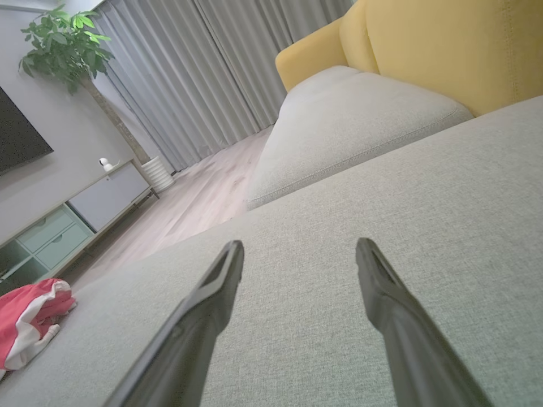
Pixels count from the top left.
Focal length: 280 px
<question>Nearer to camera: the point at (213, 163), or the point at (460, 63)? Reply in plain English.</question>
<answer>The point at (460, 63) is in front.</answer>
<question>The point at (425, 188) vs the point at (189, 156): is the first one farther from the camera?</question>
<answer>No</answer>
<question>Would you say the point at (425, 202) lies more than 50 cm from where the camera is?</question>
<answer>No</answer>
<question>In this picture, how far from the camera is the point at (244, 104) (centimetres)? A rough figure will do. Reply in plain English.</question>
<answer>Approximately 380 cm.</answer>
